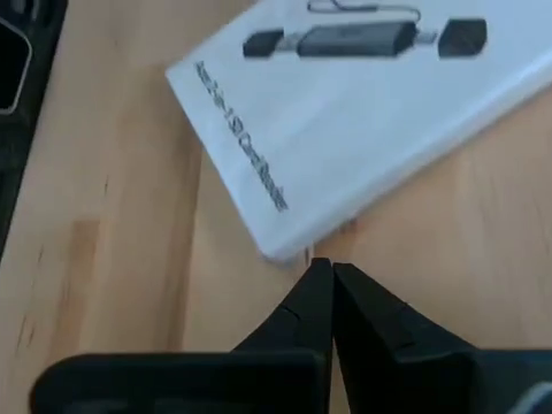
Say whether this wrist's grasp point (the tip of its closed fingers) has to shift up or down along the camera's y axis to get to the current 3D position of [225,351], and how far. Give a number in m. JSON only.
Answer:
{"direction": "down", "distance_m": 0.027}

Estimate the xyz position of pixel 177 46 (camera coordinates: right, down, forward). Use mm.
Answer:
(-45, -73, 173)

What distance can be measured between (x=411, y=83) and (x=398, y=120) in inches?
0.49

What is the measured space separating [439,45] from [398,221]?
54 mm

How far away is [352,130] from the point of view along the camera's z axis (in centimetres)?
11.1

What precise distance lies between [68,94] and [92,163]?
48mm

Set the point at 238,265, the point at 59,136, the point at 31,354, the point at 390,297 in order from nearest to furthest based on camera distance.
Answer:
the point at 390,297
the point at 238,265
the point at 31,354
the point at 59,136

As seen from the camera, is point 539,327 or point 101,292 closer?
point 539,327

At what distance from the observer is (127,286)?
141 mm

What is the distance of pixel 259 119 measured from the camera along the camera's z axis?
122 mm

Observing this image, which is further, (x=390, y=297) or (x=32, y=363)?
(x=32, y=363)

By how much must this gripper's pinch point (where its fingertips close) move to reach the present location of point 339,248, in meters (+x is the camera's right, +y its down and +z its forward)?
(0.003, -0.006, 0.008)

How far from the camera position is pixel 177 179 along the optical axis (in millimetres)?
148

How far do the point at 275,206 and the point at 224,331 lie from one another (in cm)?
4.5

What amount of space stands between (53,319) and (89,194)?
0.051 metres

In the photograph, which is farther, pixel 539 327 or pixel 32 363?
pixel 32 363

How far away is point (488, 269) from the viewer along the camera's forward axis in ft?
0.325

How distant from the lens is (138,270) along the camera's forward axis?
14.2 cm

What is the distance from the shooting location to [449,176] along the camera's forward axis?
11.1 cm

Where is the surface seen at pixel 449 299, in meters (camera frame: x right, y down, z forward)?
(0.048, 0.026, 0.101)

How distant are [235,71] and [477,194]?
3.59 inches

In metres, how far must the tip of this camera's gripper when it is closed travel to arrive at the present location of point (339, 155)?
0.034

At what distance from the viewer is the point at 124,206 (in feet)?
0.505

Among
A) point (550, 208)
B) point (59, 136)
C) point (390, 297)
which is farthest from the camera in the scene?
point (59, 136)

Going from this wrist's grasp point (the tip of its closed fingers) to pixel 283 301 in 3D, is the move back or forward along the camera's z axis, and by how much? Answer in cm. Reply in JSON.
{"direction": "back", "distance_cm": 3.2}

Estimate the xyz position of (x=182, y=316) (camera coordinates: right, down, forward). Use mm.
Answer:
(-32, 38, 129)

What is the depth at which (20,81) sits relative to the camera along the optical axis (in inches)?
6.96
